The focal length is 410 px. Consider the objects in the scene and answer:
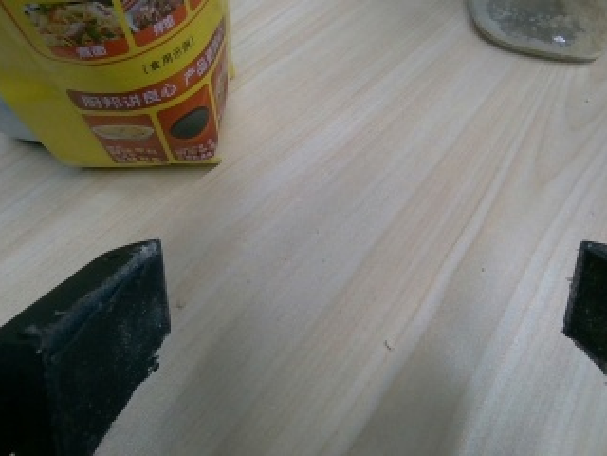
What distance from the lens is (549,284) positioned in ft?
0.43

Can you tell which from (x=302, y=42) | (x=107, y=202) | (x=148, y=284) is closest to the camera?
(x=148, y=284)

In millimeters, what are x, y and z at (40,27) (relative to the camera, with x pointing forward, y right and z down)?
(81, -50, -38)

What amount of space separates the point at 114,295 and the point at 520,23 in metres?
0.21

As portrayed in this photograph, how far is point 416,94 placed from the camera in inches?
6.91

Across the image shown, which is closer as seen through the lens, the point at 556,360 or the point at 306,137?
the point at 556,360

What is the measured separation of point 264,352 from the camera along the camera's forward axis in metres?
0.12

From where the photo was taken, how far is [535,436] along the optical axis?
0.355 feet

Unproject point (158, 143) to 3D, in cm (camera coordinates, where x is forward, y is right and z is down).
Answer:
(12.2, -4.2, -2.4)

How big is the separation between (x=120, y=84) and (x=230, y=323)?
0.07 meters

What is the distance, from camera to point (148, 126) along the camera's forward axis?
113 millimetres

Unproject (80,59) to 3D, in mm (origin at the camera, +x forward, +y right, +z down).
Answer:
(89, -47, -35)

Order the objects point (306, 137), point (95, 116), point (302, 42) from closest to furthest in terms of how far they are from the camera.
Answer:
point (95, 116), point (306, 137), point (302, 42)

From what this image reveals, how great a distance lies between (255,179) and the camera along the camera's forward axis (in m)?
0.15

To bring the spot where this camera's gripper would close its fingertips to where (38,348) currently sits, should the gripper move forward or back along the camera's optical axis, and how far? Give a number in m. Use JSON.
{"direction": "back", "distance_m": 0.059}

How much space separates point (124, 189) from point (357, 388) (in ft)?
0.32

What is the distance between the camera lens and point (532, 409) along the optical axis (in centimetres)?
11.2

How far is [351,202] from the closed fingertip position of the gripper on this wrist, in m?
0.04

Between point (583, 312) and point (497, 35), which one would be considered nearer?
point (583, 312)

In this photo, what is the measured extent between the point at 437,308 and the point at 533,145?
0.294ft

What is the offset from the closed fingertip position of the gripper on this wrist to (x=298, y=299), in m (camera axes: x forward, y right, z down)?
(0.012, -0.018, 0.014)

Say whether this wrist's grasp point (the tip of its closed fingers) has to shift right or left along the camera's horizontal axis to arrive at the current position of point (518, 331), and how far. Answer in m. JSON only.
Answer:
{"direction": "right", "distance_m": 0.050}

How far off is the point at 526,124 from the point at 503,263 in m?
0.07

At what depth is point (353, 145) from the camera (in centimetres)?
15.8

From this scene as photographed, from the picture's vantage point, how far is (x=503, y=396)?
0.11 metres

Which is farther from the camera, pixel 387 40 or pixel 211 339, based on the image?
pixel 387 40

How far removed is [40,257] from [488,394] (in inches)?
5.37
